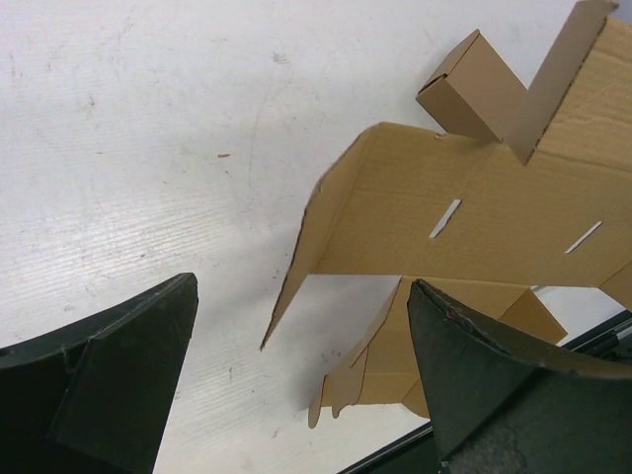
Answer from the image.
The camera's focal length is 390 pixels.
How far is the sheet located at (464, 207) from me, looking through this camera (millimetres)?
204 millimetres from the camera.
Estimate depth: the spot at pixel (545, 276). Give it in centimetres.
It's 26.5 centimetres away.
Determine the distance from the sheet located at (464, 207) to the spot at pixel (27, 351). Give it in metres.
About 0.191 metres.
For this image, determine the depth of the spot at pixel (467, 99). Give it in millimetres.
It's about 448 millimetres away.
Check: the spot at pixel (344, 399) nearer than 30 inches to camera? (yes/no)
Yes
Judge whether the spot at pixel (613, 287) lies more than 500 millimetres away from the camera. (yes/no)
No
